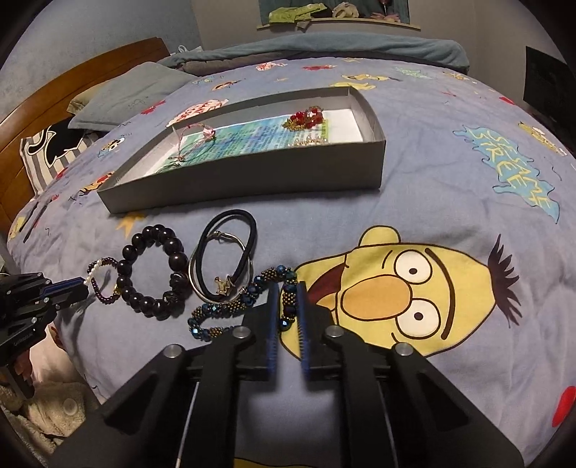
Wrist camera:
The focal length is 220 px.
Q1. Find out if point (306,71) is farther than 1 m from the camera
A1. no

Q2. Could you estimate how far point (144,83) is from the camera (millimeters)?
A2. 769 mm

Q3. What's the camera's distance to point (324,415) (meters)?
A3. 0.075 m

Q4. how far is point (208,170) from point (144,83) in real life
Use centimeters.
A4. 118.2 cm

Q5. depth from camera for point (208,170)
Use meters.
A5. 0.147 m

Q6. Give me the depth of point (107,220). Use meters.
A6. 0.208 m

